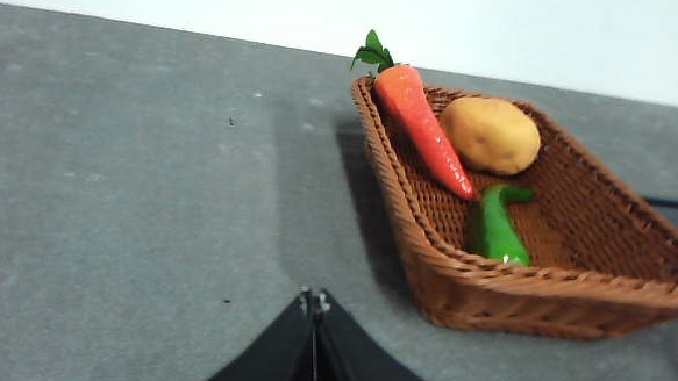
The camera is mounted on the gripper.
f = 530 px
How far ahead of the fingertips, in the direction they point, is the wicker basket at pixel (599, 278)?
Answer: About 13.1cm.
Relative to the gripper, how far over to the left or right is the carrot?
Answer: Right by 7.5cm.
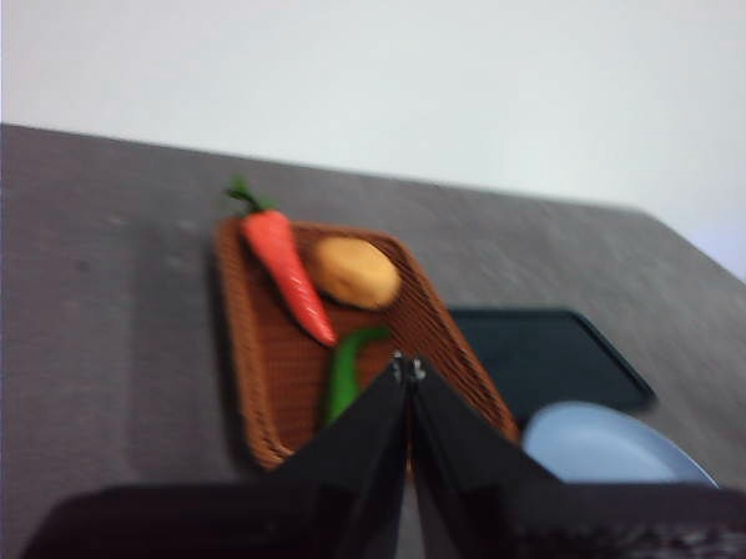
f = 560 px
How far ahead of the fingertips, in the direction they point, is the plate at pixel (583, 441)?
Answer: About 31.6cm.
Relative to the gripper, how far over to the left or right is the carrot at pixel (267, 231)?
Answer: Left by 12.6cm.
